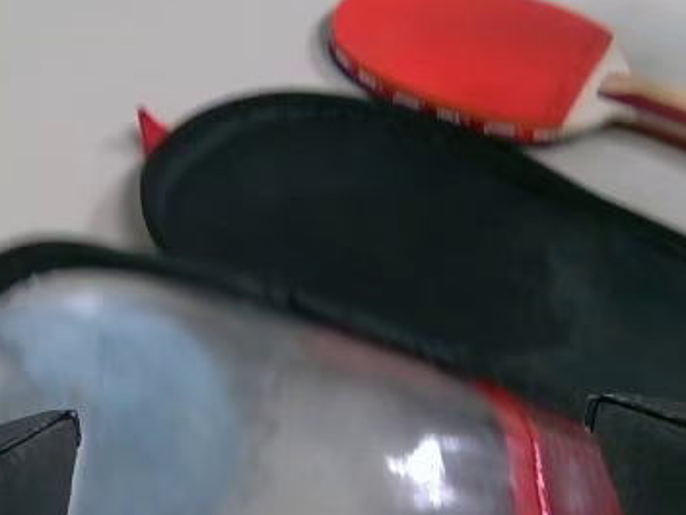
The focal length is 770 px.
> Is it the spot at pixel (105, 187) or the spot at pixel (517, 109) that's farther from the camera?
spot at pixel (517, 109)
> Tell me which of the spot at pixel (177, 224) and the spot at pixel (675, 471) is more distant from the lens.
spot at pixel (177, 224)
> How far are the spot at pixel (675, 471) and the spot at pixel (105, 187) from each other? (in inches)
10.4
